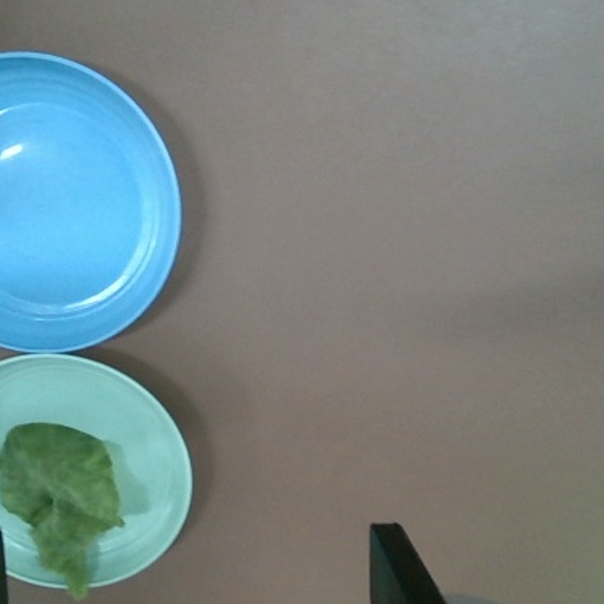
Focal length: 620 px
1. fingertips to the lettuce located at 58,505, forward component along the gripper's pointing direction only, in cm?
The lettuce located at 58,505 is 28.9 cm ahead.
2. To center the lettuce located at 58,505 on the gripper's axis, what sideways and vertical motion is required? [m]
The gripper should go 0.115 m to the left and 0.123 m down.
